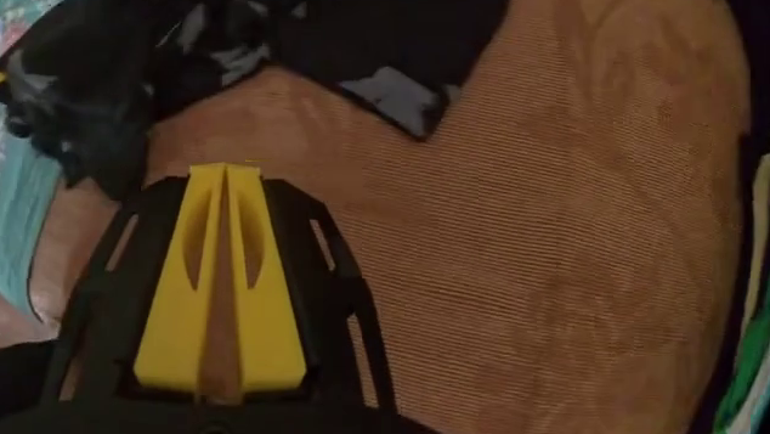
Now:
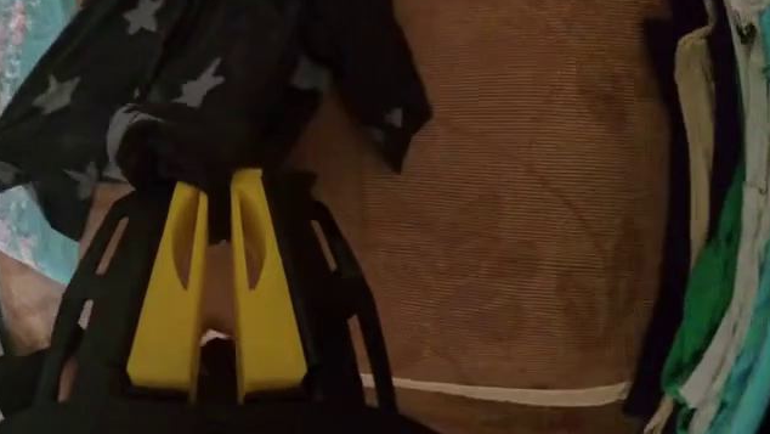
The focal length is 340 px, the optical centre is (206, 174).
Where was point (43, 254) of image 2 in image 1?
out of view
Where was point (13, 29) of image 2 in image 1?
out of view
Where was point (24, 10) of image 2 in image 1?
out of view
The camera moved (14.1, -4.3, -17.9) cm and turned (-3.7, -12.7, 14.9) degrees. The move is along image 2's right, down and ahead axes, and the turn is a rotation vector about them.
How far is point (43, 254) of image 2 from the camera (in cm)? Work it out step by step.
Match in image 1: out of view, so can't triangulate
Estimated depth ~ 72.8 cm
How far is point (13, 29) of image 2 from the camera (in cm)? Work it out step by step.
Match in image 1: out of view, so can't triangulate
Estimated depth ~ 82.4 cm
